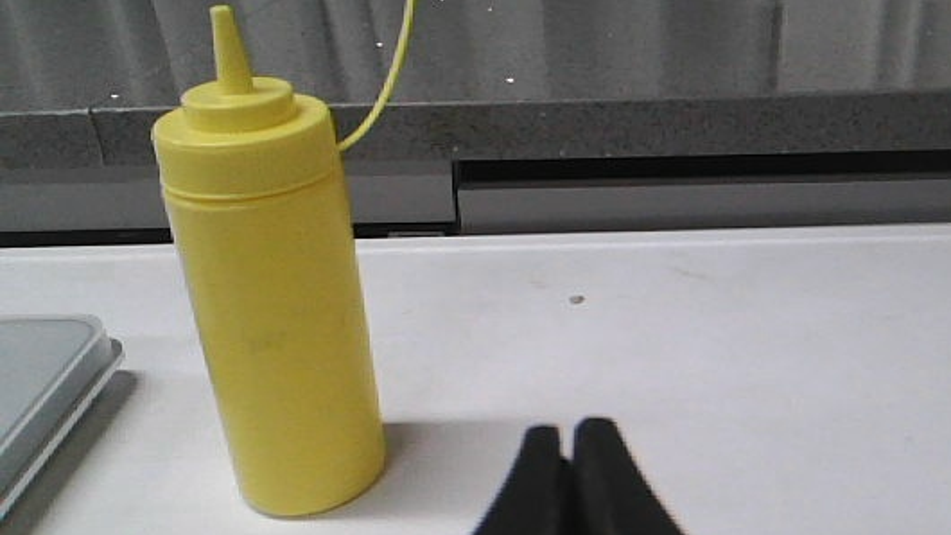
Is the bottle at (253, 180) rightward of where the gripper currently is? nope
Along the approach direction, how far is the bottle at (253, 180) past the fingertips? Around 19.2 cm forward.
